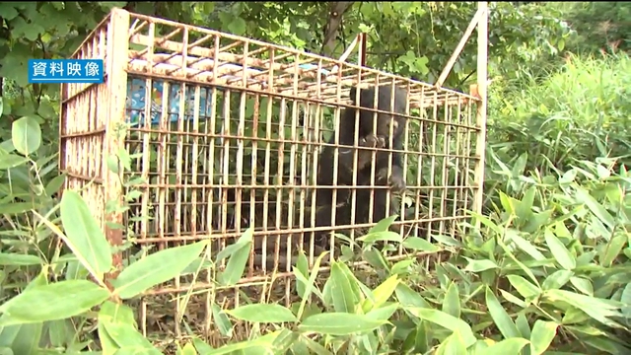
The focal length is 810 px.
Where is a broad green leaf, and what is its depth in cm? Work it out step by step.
Pixel: (156, 269)
Edge pixels: (114, 290), (207, 243)
Span in the image = sqrt((207 - 114)**2 + (290 - 243)**2) = 104 px
Real span ~ 20.0 cm
Distance from the camera = focal length * real span / span in the image = 810 * 20.0 / 104 = 155.8 cm
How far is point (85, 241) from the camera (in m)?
1.548
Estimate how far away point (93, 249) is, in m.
1.544
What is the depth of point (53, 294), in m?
1.491
